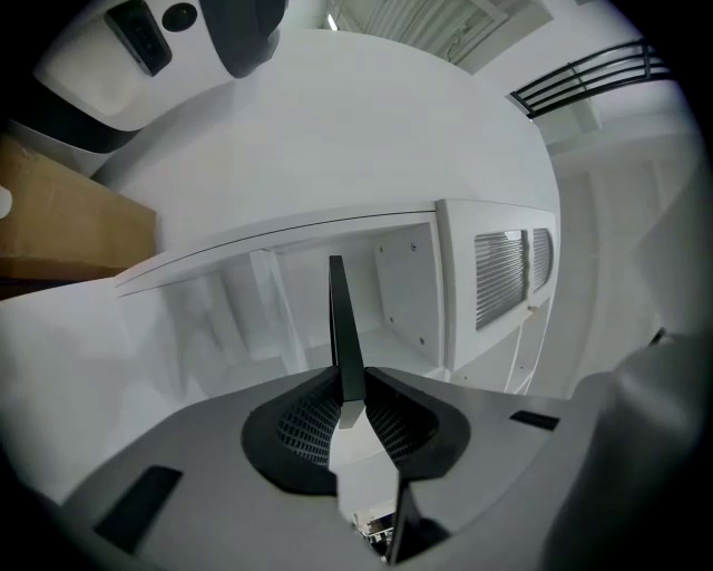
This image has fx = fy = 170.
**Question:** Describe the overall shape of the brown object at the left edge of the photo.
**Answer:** boxy, with straight edges

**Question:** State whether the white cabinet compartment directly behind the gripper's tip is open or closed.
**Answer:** open

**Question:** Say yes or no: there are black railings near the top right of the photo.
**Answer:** yes

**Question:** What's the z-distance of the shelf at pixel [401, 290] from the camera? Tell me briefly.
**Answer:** Relative to the camera, the shelf at pixel [401, 290] sits at a depth of 35.0 cm.

